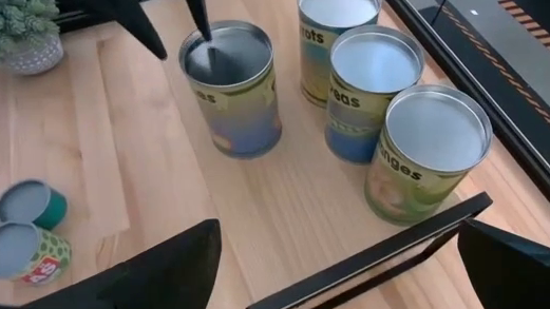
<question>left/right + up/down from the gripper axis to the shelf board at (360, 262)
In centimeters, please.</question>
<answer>2.3 right, then 8.8 down</answer>
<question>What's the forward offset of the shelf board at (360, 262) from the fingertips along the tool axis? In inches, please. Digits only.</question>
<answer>4.3</answer>
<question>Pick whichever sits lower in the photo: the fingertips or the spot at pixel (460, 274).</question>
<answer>the spot at pixel (460, 274)</answer>
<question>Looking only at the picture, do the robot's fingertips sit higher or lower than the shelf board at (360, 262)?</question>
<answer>higher</answer>
